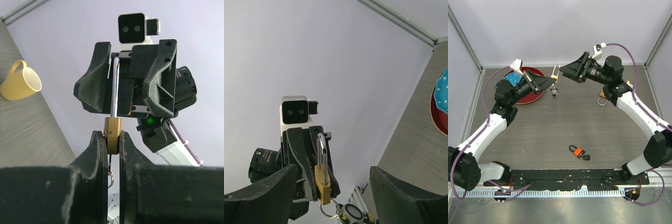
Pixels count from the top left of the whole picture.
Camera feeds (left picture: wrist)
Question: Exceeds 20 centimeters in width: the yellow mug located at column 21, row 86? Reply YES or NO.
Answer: NO.

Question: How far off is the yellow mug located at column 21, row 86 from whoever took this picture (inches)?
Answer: 21.1 inches from the camera.

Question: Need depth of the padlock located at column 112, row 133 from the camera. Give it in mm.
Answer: It's 130 millimeters away.

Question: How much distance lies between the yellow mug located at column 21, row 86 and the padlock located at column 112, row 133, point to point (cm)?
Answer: Best guess: 50.2 centimeters.

